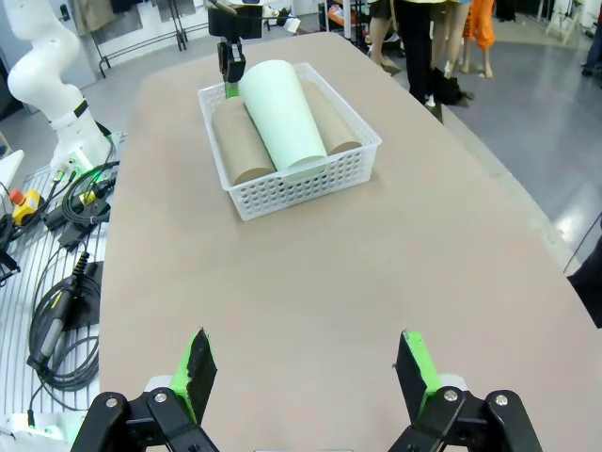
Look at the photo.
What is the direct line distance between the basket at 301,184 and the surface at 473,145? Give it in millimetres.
Around 1755 mm.

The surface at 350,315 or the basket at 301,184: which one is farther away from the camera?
The basket at 301,184.

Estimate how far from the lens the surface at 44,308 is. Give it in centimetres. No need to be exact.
Around 53 cm.

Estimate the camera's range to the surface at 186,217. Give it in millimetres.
Around 474 mm.

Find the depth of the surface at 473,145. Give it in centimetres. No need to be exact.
Around 179 cm.

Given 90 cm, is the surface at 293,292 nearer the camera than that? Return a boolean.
True

